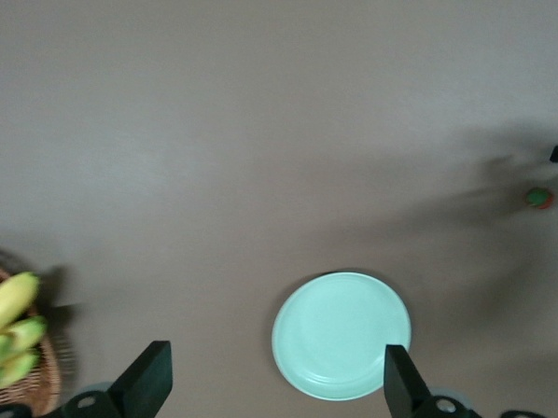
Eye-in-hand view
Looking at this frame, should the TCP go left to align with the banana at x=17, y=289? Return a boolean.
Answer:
True
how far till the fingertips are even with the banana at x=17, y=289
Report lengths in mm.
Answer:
Around 268 mm
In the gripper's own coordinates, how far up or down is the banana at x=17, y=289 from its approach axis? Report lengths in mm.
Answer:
Down: 37 mm
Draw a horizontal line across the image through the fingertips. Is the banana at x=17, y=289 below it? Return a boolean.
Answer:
False
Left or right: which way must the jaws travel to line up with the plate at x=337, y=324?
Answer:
Right
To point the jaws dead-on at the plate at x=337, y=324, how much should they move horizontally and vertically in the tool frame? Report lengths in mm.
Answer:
Right: 63 mm and down: 113 mm
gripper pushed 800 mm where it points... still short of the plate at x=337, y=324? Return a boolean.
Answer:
False
